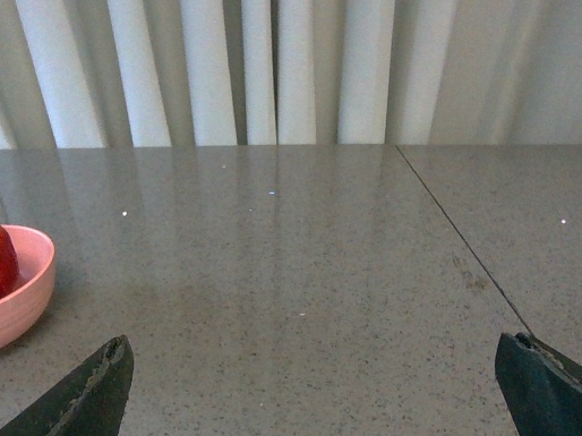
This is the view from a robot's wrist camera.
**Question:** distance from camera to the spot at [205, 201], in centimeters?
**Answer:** 54cm.

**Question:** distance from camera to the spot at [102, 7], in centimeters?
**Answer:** 63cm.

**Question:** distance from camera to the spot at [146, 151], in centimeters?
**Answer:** 68cm.

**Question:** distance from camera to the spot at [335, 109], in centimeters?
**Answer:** 72cm.

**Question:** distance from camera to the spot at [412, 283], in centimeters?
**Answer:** 39cm.

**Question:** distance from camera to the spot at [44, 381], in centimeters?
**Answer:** 29cm.

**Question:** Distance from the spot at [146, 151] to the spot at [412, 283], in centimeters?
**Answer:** 46cm.

